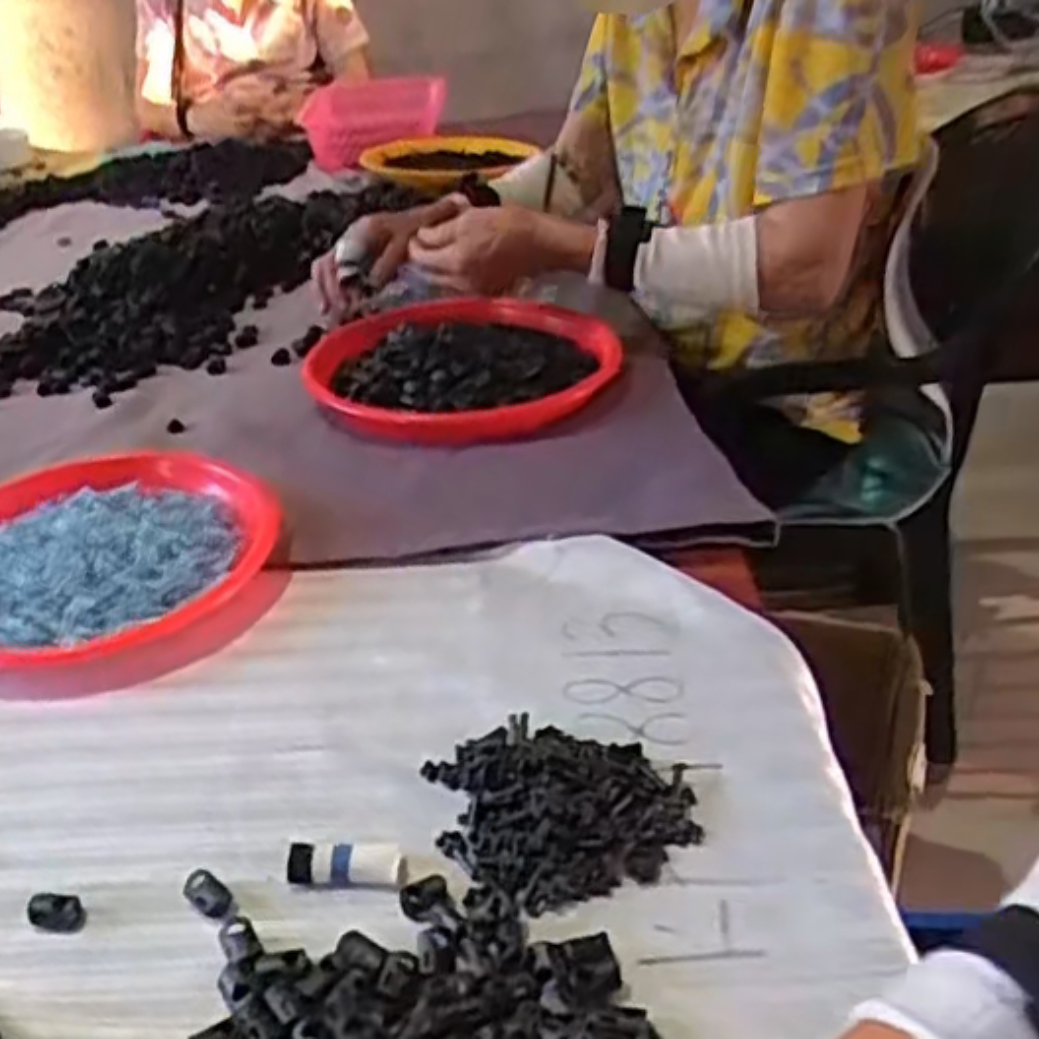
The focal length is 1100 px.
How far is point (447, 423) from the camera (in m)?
0.821
